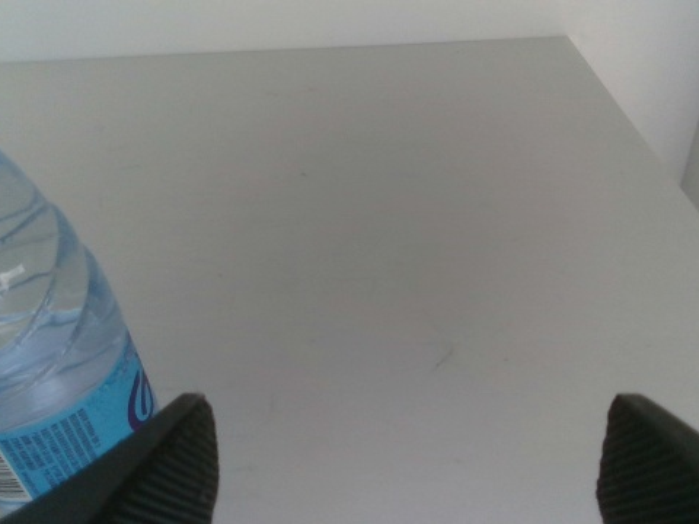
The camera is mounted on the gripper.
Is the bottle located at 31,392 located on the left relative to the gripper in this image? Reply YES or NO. YES
